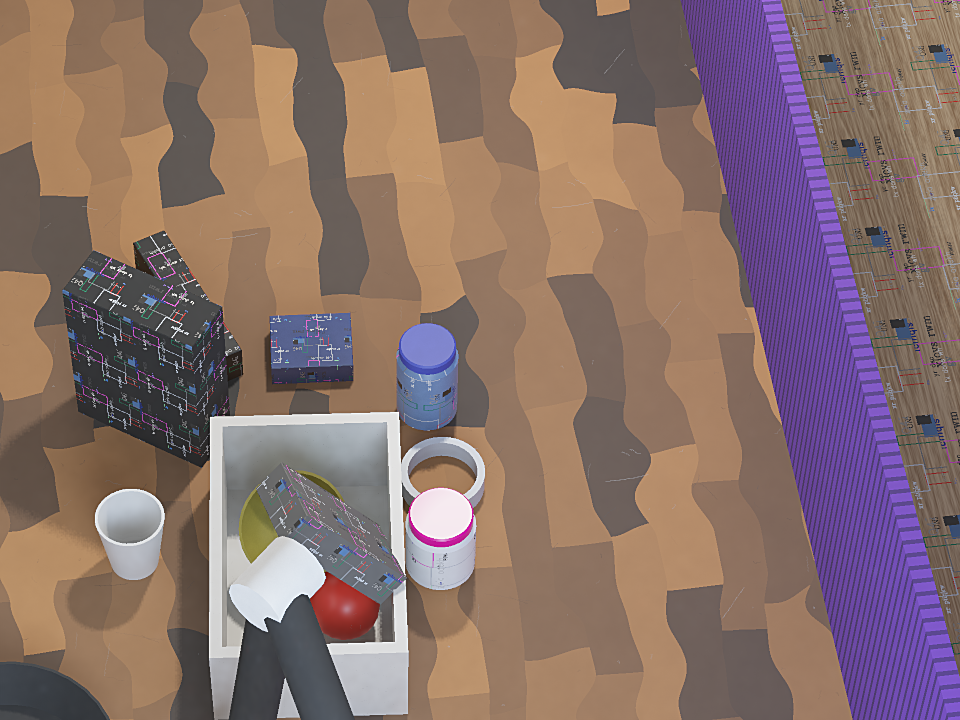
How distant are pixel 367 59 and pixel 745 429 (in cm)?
69.4

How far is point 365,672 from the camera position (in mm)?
3292

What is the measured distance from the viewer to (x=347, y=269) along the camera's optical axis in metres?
3.715

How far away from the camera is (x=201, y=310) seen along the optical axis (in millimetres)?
3399

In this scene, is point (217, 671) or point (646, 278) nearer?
point (217, 671)

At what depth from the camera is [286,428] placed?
11.280 feet

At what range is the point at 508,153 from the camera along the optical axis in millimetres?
3826

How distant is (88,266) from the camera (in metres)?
3.432

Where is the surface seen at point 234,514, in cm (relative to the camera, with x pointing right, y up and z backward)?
(-26.5, -16.7, -350.3)

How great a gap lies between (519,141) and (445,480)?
1.633 feet

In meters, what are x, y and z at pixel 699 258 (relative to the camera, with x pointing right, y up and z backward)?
(0.253, 0.117, -3.735)

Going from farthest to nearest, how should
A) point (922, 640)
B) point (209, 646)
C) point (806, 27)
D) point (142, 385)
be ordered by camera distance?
point (806, 27) > point (142, 385) > point (209, 646) > point (922, 640)

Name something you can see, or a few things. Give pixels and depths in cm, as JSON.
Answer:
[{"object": "cup", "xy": [131, 532], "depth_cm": 347.0}]

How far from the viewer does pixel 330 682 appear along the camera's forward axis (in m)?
2.844

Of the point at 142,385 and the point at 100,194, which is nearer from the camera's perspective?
the point at 142,385

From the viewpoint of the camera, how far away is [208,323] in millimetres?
3389

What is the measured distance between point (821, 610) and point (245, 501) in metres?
0.630

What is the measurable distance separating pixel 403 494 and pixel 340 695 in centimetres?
69.3
